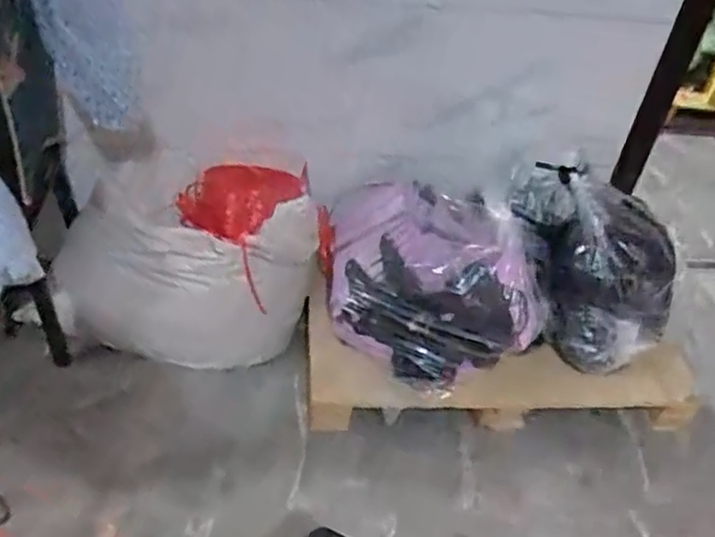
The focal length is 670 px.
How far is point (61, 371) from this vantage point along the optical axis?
157.3cm

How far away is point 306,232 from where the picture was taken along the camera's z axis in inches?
61.68

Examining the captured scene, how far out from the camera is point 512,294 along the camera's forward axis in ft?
4.466

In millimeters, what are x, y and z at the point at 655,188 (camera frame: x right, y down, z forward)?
(1060, -284, 2369)

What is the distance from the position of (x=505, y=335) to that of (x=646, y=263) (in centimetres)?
36.5

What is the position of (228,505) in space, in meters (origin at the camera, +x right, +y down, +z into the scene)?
(-0.288, 0.531, 1.490)

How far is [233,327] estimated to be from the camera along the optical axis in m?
1.591

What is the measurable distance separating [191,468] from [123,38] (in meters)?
0.932

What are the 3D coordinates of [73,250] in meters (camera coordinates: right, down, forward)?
(-0.702, -0.043, 1.644)

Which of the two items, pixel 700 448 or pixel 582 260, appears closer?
pixel 582 260

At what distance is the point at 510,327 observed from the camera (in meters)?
1.406

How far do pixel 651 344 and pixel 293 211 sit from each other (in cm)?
88.4

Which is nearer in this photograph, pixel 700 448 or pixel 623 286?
pixel 623 286

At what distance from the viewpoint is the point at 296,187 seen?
1566 millimetres

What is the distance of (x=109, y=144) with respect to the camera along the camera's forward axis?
4.680 ft

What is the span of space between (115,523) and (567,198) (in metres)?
1.226

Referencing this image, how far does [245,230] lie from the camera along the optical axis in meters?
1.529

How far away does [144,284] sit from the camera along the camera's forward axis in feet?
5.198

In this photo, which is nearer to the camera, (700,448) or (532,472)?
(532,472)

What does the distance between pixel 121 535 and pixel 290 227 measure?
2.512 ft

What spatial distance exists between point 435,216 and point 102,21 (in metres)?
0.819
